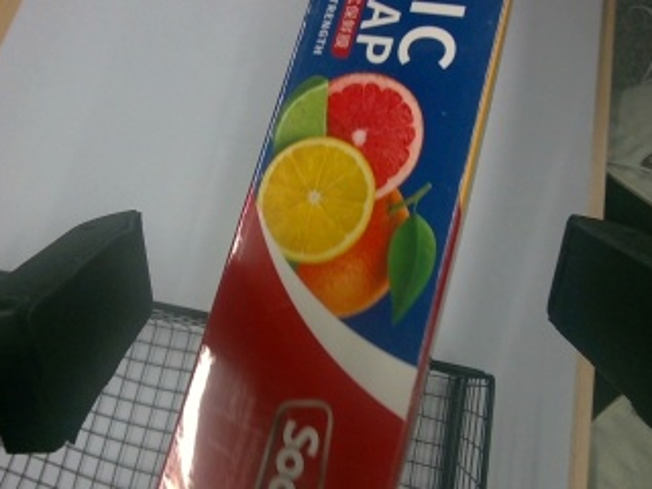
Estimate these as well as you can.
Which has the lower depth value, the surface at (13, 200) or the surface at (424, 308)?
the surface at (424, 308)

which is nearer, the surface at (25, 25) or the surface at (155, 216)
the surface at (155, 216)

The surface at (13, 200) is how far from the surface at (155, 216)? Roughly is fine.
about 13 centimeters

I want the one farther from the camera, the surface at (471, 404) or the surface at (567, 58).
the surface at (567, 58)

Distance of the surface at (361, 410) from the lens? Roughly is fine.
about 9 centimeters

